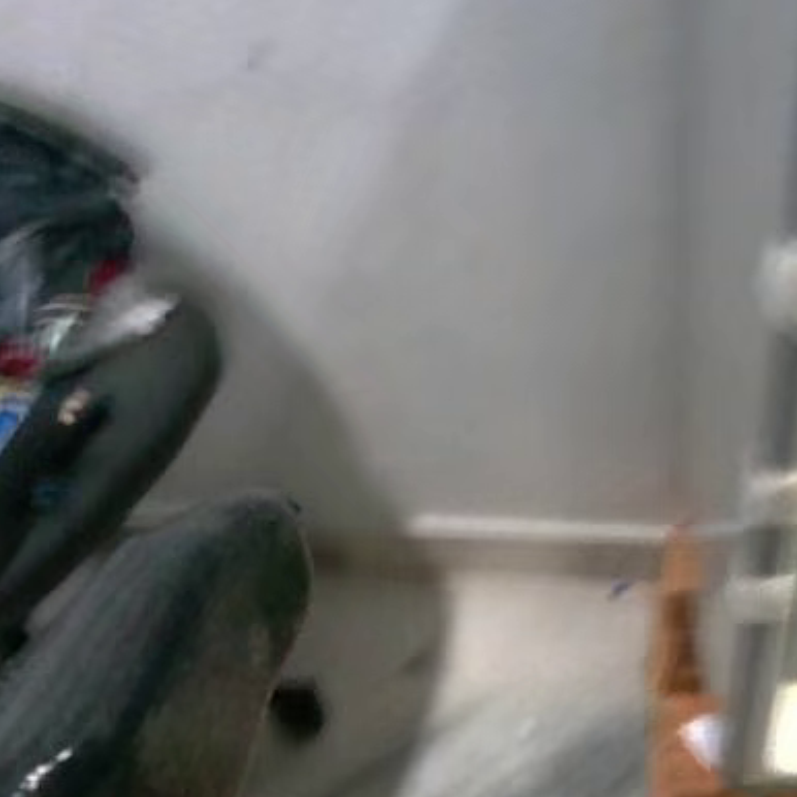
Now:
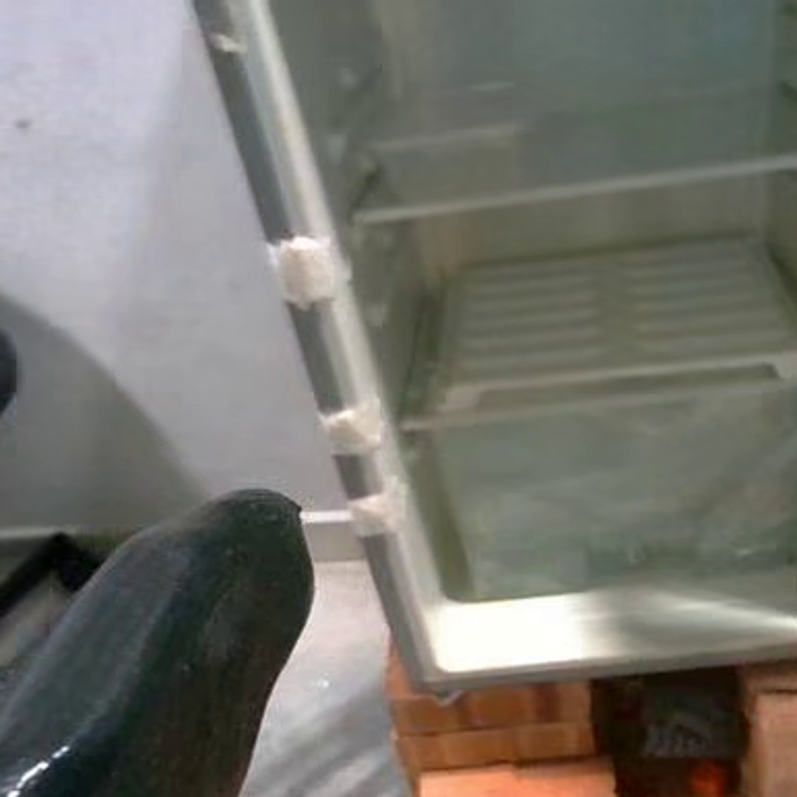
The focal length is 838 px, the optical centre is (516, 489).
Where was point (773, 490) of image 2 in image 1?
out of view
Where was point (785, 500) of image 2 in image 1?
out of view
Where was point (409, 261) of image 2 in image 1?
hidden
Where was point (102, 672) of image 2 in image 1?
on the gripper
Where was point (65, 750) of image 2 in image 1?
on the gripper
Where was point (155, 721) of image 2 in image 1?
on the gripper
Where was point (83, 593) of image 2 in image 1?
on the gripper
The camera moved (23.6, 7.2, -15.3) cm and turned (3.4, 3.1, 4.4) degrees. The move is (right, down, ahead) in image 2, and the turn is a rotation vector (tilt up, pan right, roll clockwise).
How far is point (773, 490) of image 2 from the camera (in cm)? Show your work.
Same point in image 1: out of view, so can't triangulate
Estimated depth: about 78.1 cm
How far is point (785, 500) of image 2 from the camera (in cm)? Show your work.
Same point in image 1: out of view, so can't triangulate
Estimated depth: about 78.8 cm
